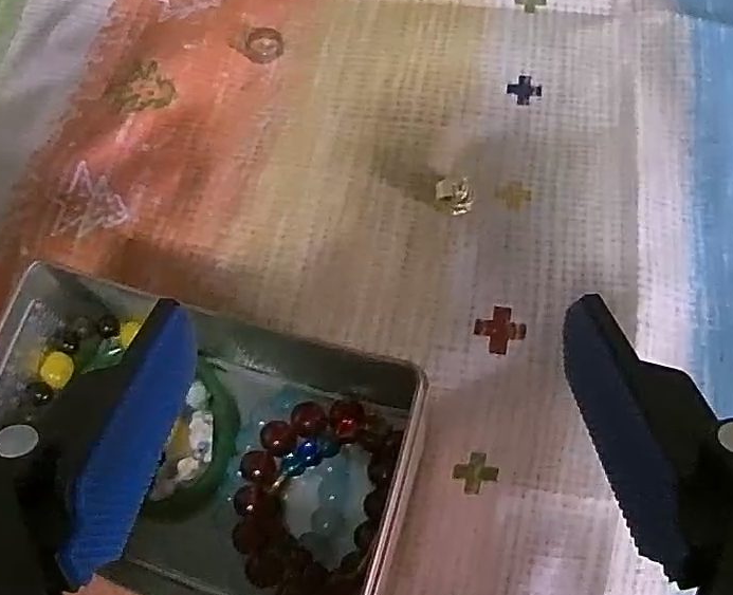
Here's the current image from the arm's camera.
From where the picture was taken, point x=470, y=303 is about 26 cm away.
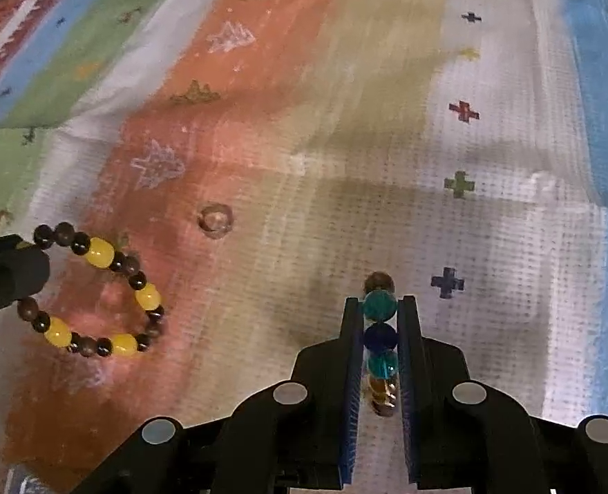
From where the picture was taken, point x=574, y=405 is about 16 cm away.
